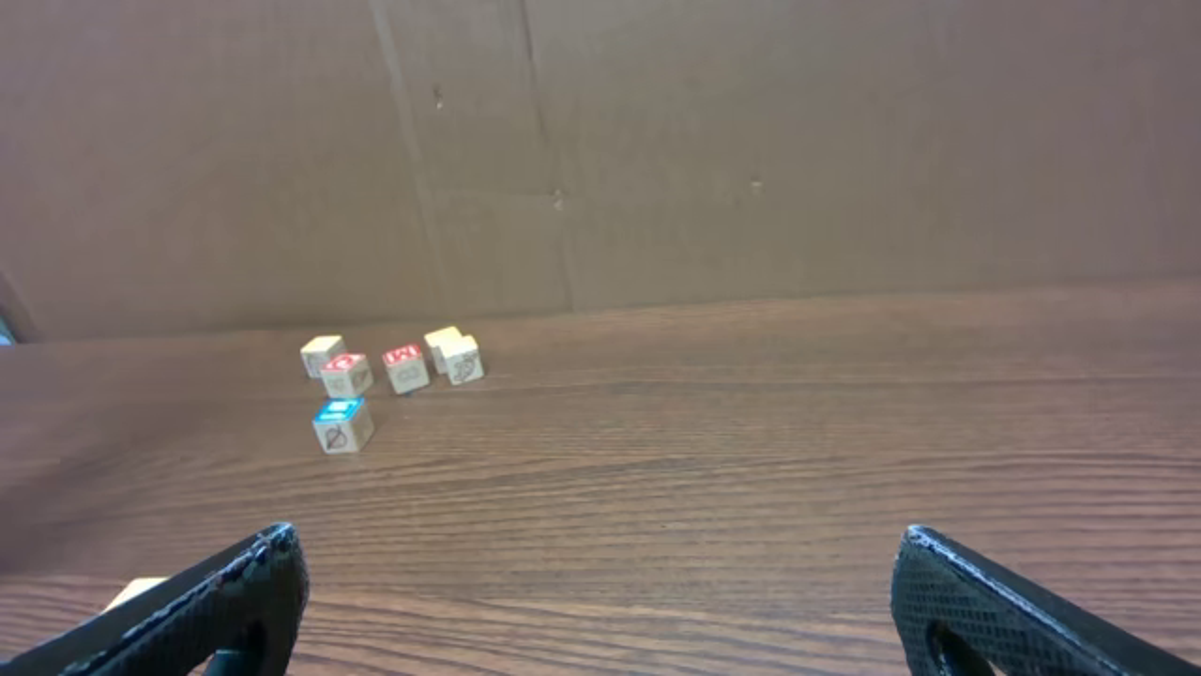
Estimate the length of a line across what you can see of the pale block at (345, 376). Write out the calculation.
True span ≈ 4.0 cm
Opposite edges: (324, 385), (368, 368)
Span in the image = √((368 - 324)² + (385 - 368)²) = 47 px
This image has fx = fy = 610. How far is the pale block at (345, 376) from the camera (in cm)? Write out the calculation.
Depth = focal length × true span / span in the image = 610 × 4.0 / 47 = 51.9 cm
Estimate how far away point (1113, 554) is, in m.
0.29
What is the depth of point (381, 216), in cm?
65.1
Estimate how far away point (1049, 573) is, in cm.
28.9
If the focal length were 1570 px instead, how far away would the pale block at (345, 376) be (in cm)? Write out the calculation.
Depth = focal length × true span / span in the image = 1570 × 4.0 / 47 = 133.6 cm
